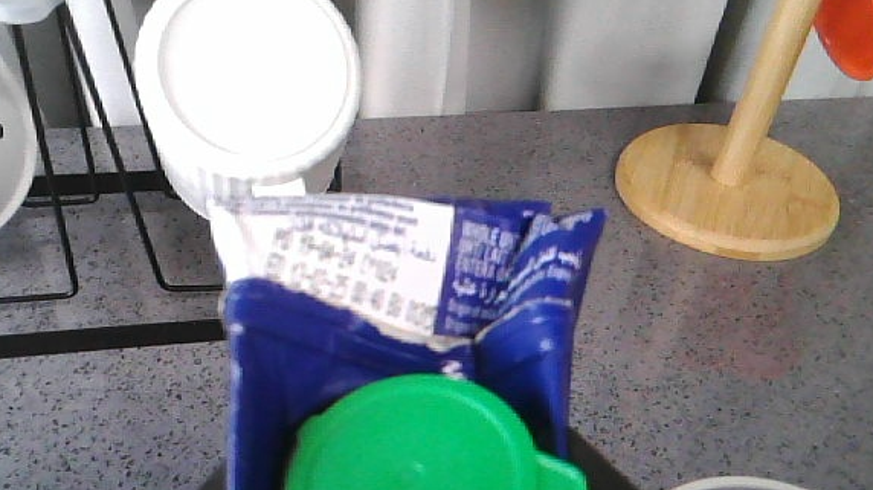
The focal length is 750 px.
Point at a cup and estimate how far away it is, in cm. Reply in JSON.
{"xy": [244, 54], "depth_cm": 25.2}
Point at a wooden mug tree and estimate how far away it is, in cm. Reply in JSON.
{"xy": [733, 194], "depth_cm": 44.7}
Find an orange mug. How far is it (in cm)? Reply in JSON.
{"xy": [864, 19], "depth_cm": 38.5}
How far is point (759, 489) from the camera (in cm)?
20.6
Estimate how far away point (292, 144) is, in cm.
25.3
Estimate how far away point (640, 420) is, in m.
0.338
